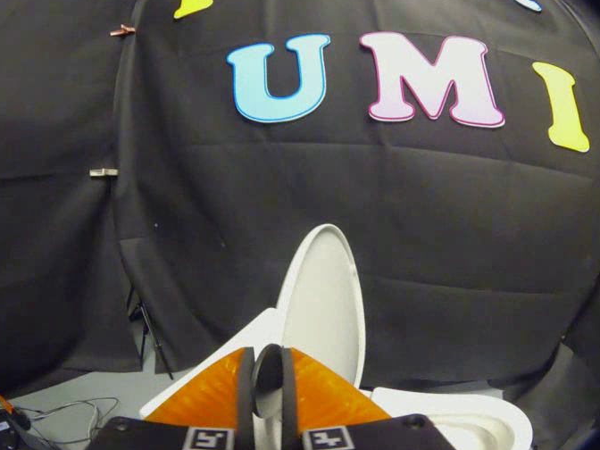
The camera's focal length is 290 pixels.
> Determine the additional camera distance of the spot at pixel (270, 240) over the spot at pixel (445, 210).
Options: 20.8 inches | 6.1 inches | 11.3 inches | 3.3 inches
6.1 inches
> Determine the additional camera distance of the spot at pixel (84, 256) over the spot at pixel (380, 170).
Options: 2.1 inches | 4.5 inches
4.5 inches
> Determine the additional camera distance of the spot at pixel (124, 344) over the spot at pixel (397, 346).
Options: 36.2 inches | 20.1 inches | 11.2 inches | 6.2 inches
6.2 inches
> Work out how far the spot at pixel (84, 256) is from the spot at pixel (150, 63).
Options: 82.2 inches | 129.0 inches | 33.3 inches | 52.3 inches
33.3 inches
